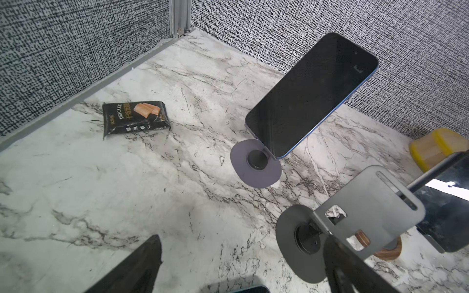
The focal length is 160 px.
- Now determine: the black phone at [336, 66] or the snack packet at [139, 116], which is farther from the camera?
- The snack packet.
